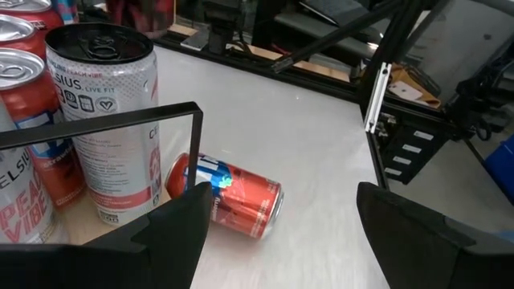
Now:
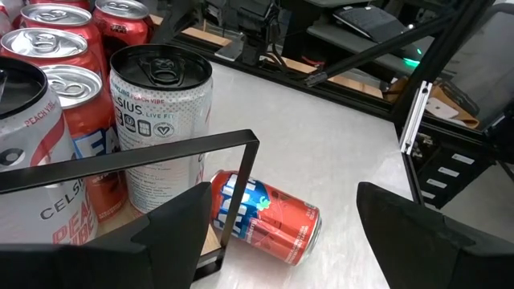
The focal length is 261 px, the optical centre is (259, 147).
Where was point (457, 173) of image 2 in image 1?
[419, 149]
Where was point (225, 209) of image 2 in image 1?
hidden
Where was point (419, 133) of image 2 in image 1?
[383, 113]
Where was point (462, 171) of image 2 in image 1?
[423, 147]
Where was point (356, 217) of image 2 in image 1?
[321, 193]
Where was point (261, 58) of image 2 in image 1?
[227, 46]
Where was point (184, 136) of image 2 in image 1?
[129, 110]
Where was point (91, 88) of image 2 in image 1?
[32, 70]
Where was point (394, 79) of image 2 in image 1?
[363, 65]
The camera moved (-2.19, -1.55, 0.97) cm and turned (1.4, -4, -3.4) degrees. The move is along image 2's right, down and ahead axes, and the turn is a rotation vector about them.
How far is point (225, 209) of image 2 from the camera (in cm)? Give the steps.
Match in image 1: hidden, so can't triangulate
Depth ≈ 26.1 cm
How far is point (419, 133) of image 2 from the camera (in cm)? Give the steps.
Match in image 1: (383, 113)
Lens distortion: small
Corrected for the turn = (383, 113) rotated by (-1.4, 4, 3.4) degrees = (407, 127)
Shift in x = 407 − 419 = -12 px
Pixels from centre = 407 − 259 = 148 px
Depth = (focal length × move right − pixels from centre × move ahead) ÷ shift = (261 × (-2.19) − 148 × 0.97) ÷ (-12) = (-571.59 − 143.56) ÷ (-12) = -715.15 ÷ (-12) = 59.6 cm
